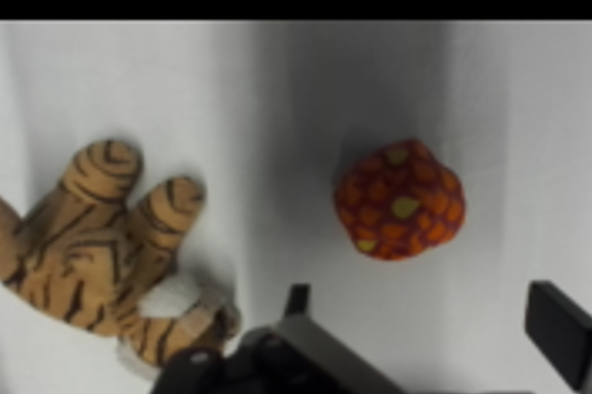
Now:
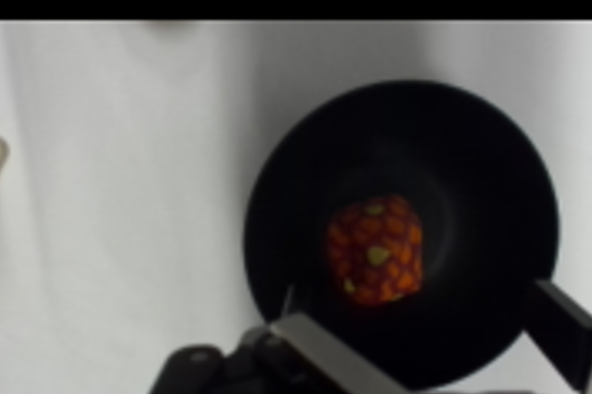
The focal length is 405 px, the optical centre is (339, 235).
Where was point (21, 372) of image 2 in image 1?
out of view
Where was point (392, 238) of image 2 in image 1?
moved
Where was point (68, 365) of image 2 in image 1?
out of view
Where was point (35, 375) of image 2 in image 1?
out of view
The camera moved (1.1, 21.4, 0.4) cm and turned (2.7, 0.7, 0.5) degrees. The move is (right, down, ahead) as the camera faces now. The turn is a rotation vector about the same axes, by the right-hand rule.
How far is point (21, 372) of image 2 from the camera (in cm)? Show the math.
Same point in image 1: out of view, so can't triangulate
Depth by eye: about 27.4 cm
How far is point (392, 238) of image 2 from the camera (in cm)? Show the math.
Same point in image 1: it moved, so can't triangulate
Depth by eye: about 24.7 cm
